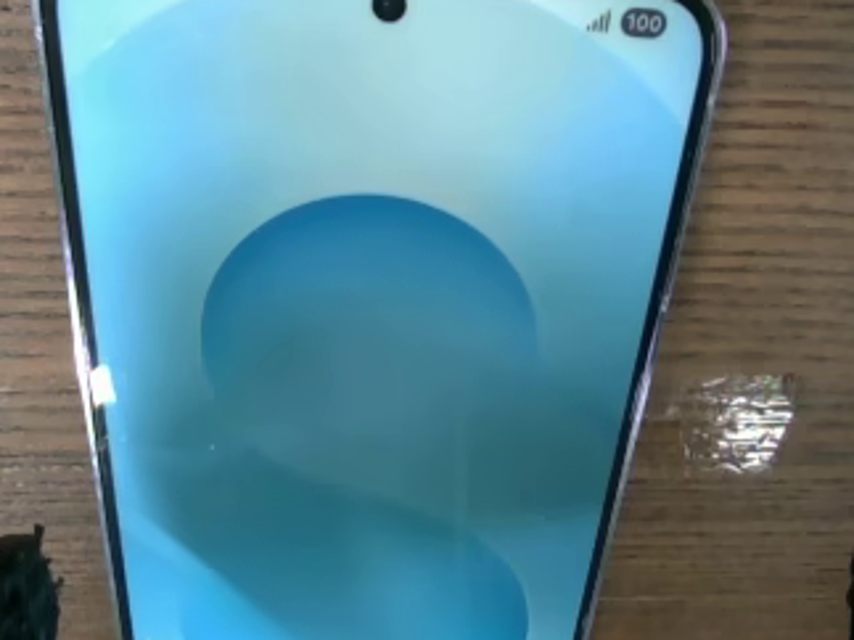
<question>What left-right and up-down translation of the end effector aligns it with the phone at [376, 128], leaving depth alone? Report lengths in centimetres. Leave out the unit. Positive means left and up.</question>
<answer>(0.9, 4.6)</answer>
